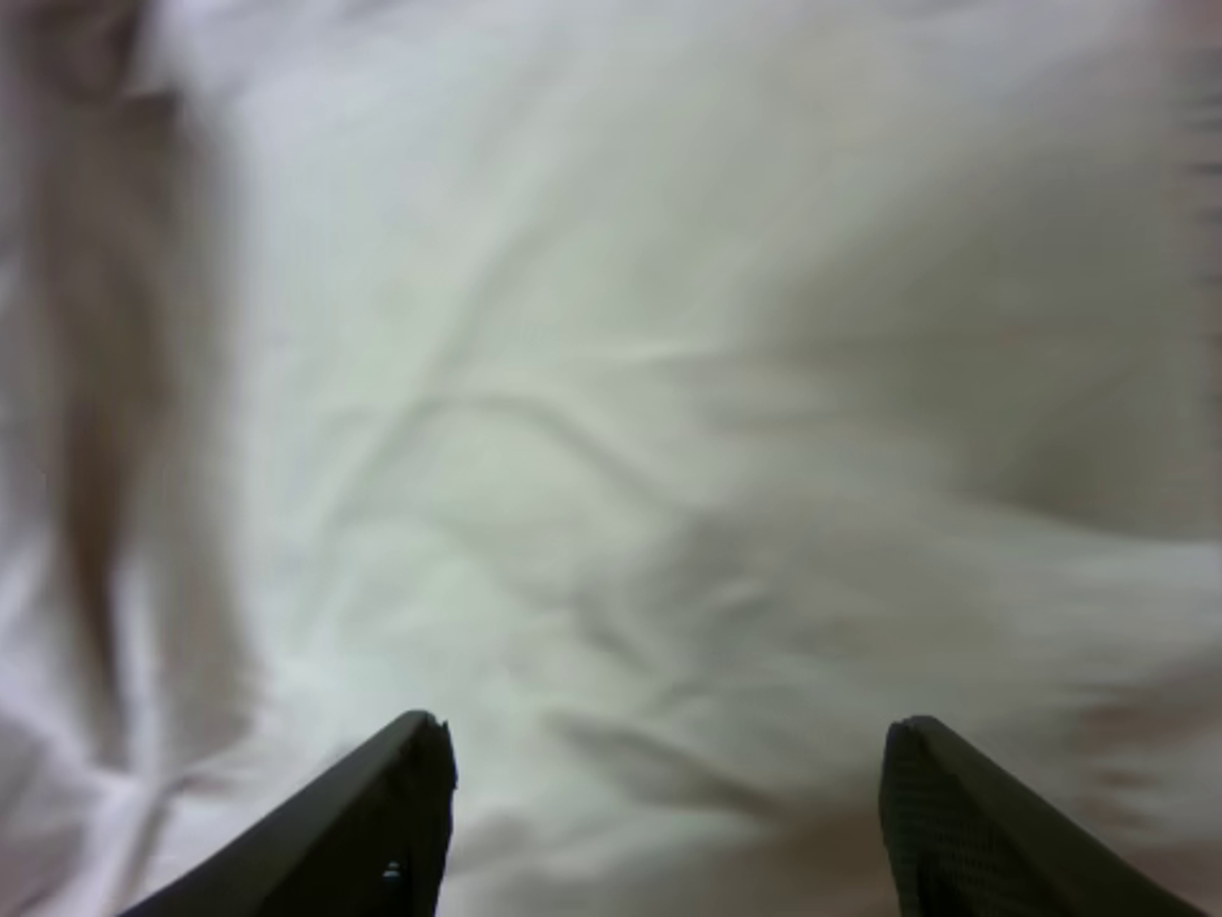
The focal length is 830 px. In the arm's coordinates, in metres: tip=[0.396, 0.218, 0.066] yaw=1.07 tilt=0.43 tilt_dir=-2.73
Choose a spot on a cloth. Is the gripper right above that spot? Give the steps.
Cloth: at (546, 368)
Going straight down, the gripper lands at: (792, 571)
Gap right in the picture ~ -0.054 m
Gap up in the picture ~ 0.039 m
Picture right, in the arm's axes = (cos(yaw), sin(yaw)) = (cos(1.07), sin(1.07)) = (0.480, 0.877)
Picture up, in the arm's axes = (-sin(yaw), cos(yaw)) = (-0.877, 0.480)
Move = gap right * picture right + gap up * picture up = -0.054 * (0.480, 0.877) + 0.039 * (-0.877, 0.480) = (-0.060, -0.029) m
Target = tip + move = (0.396, 0.218) + (-0.060, -0.029) = (0.336, 0.189) m
Length of the move = sqrt((-0.060)**2 + (-0.029)**2) = 0.067 m
Lined up (within 0.02 m)? 0.067 >= 0.02, so no
